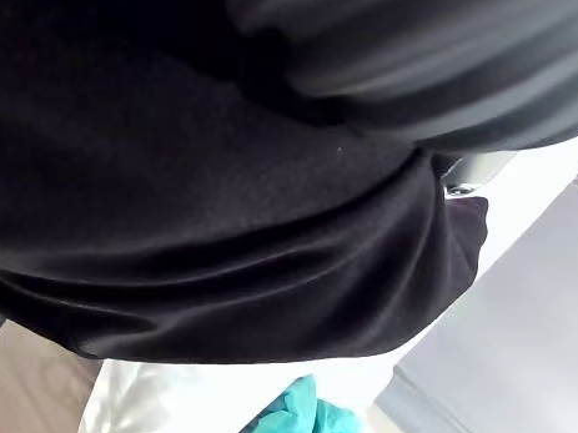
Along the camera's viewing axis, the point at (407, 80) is 6.3 cm out.
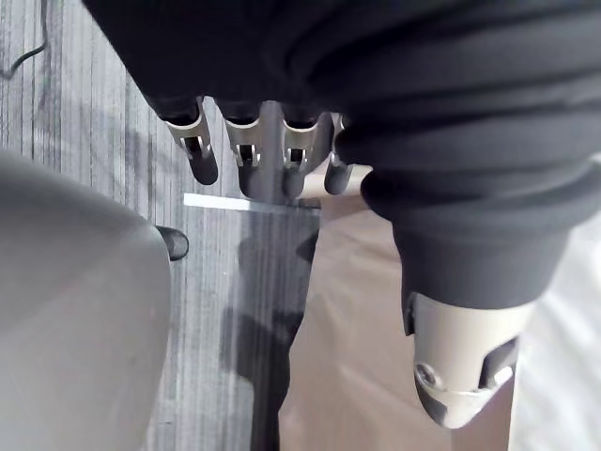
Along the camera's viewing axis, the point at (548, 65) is 4.1 cm out.
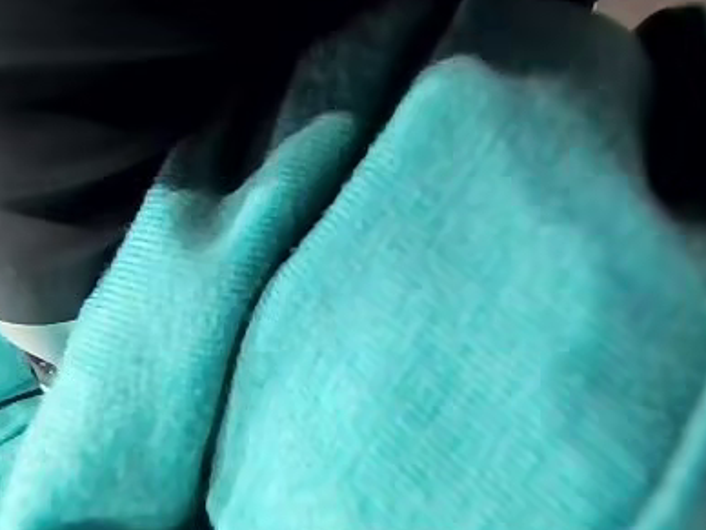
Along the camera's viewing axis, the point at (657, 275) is 4.4 cm out.
